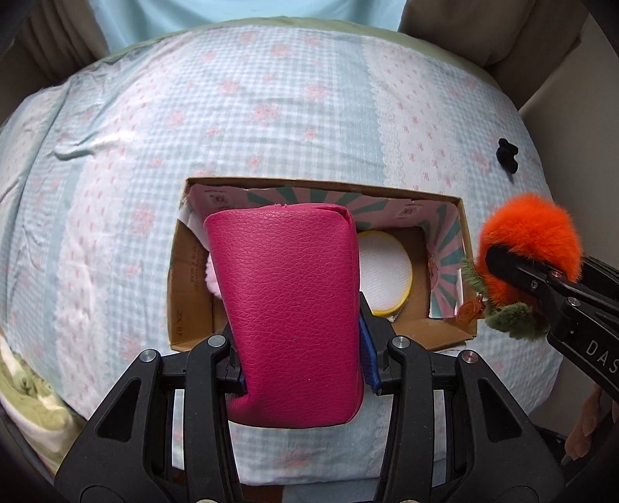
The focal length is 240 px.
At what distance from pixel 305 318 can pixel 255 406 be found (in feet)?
0.135

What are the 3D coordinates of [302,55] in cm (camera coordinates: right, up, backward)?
(-1.7, 39.4, -41.1)

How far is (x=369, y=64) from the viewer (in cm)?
41.7

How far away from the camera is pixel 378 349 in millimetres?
74

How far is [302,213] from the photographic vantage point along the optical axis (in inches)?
3.56

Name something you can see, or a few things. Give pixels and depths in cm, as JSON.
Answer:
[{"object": "open cardboard box", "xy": [317, 183], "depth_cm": 23.5}, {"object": "magenta leather pouch", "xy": [288, 309], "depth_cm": 8.0}]

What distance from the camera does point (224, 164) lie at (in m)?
0.335

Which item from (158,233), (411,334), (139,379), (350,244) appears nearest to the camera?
(139,379)

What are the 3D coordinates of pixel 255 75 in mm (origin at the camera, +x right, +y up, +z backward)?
(-110, 321, -388)

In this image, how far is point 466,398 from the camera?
0.147ft

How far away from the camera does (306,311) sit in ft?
0.265

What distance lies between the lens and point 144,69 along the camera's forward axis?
38.8 centimetres

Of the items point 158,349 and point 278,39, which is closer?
point 158,349

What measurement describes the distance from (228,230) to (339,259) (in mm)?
43

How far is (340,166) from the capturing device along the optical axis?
34.8 centimetres

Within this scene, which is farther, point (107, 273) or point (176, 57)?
point (176, 57)

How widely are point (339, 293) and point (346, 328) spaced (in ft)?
0.043
